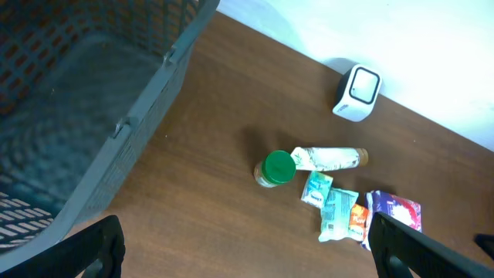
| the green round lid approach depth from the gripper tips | 36.0 cm |
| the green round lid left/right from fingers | Right: 6.1 cm |
